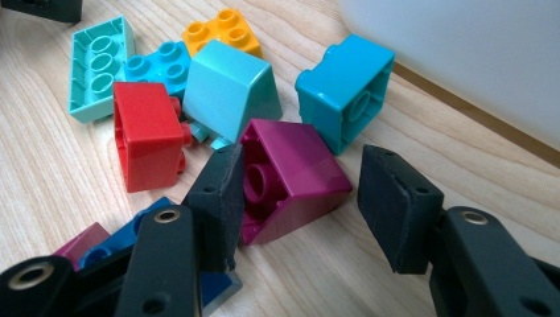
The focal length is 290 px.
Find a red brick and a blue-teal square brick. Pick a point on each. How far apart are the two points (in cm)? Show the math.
Red brick: pixel (145, 135), depth ~ 9.7 cm
Blue-teal square brick: pixel (346, 90), depth ~ 9.5 cm
Difference across the image ~ 6.9 cm
Depth difference = 9.7 - 9.5 = 0.2 cm
Distance = sqrt(difference across the image**2 + depth difference**2) = sqrt(6.9**2 + 0.2**2) = 6.9 cm
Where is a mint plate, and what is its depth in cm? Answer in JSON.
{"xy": [99, 65], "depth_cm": 15.8}
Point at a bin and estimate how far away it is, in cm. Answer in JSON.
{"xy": [462, 53], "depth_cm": 9.6}
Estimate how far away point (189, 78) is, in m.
0.12
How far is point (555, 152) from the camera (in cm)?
10.5
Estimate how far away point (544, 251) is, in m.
0.09
